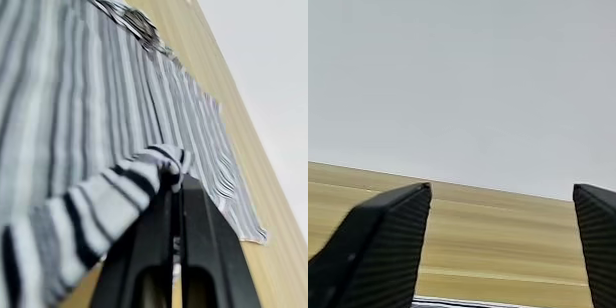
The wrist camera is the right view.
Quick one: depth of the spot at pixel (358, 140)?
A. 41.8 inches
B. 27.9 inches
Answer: B
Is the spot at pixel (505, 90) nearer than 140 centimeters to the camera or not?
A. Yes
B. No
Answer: A
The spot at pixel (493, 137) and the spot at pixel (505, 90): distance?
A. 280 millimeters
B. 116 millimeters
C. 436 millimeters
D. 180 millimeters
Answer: B
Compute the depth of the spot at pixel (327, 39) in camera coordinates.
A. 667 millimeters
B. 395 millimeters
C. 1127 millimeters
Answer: A
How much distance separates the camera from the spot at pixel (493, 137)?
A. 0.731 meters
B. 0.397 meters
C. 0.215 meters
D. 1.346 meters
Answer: A
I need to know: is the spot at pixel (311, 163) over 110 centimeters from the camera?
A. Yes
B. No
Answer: B
